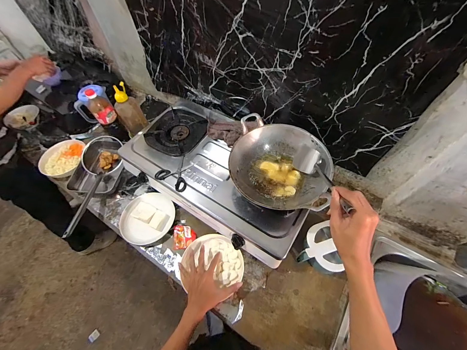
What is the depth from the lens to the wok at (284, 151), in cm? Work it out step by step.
Edge pixels: (228, 163), (333, 164)
Real size parallel to the image plane ≈ 31.4 cm
Size in the image = √((333 − 228)² + (164 − 163)²) = 105 px
Focal length ≈ 210 px
Depth = focal length × real size / size in the image = 210 × 31.4 / 105 = 62.8 cm
